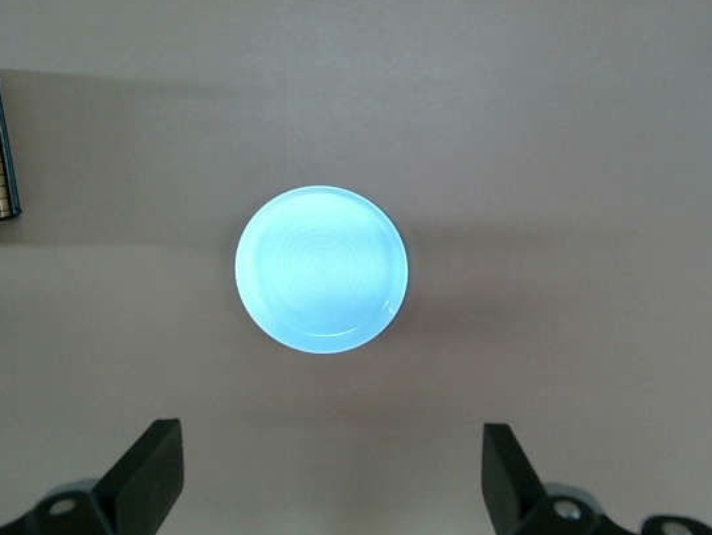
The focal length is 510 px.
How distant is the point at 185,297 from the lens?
58.6 cm

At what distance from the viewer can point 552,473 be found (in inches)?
24.11

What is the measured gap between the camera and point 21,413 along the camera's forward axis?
629 mm

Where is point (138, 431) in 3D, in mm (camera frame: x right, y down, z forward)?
(-261, 196, 626)

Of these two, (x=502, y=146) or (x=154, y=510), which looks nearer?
(x=154, y=510)

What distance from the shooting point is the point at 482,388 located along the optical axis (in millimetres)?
592

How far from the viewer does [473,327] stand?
0.576m

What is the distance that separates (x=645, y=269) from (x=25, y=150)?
68.6 cm

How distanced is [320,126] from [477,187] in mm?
177

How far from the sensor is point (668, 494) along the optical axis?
611mm

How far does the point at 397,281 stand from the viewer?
56.3 centimetres

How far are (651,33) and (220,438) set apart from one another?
64.9 centimetres

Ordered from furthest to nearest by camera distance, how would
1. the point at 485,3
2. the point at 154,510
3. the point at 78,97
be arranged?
the point at 78,97
the point at 485,3
the point at 154,510

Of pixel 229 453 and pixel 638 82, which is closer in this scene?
pixel 638 82

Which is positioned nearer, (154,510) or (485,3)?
(154,510)

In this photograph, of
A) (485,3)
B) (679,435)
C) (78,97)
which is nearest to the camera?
(485,3)

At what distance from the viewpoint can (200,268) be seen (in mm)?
577

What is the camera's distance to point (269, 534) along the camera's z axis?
65.1cm

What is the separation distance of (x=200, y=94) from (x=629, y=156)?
454mm

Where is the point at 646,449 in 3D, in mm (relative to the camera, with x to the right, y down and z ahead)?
(344, 216, 599)

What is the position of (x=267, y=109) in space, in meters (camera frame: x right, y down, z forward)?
(-0.092, -0.166, 0.532)

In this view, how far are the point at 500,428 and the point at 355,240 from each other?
426mm

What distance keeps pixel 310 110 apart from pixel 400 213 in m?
0.144
